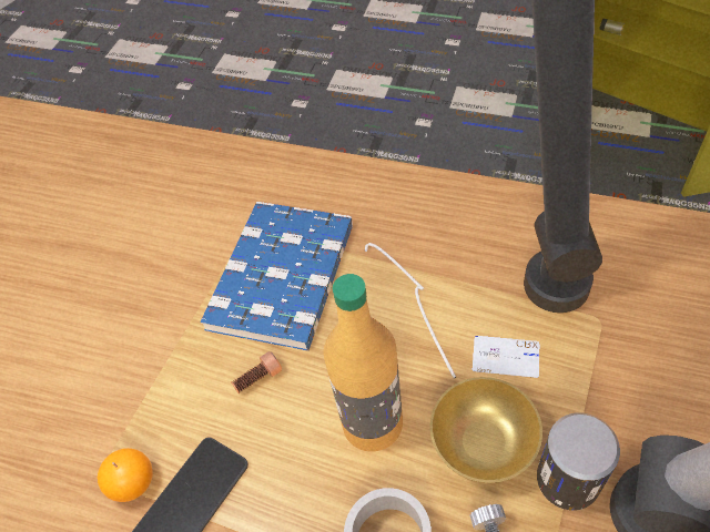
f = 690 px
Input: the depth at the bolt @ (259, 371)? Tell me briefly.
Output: The distance between the lens and the bolt @ (259, 371) is 90.3 cm.
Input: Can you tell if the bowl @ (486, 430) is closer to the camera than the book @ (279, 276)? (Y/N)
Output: Y
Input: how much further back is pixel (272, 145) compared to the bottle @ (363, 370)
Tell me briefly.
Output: Compared with the bottle @ (363, 370), pixel (272, 145) is farther from the lens by 49.5 cm.
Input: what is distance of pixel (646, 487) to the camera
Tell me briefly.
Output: Pixel (646, 487) sits 68.7 cm from the camera.
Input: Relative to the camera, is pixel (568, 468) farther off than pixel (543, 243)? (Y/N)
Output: N
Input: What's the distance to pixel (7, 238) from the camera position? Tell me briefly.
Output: Pixel (7, 238) sits 111.3 cm from the camera.
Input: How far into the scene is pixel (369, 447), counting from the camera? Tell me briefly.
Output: Relative to the camera, pixel (369, 447) sits at a depth of 83.6 cm.
